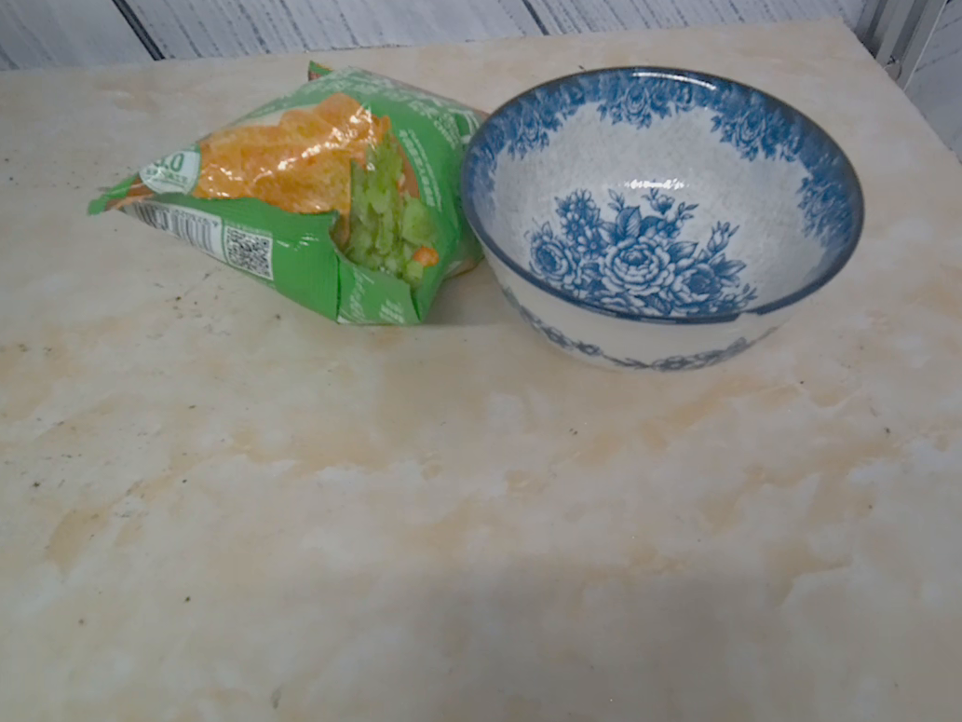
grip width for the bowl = 11 cm
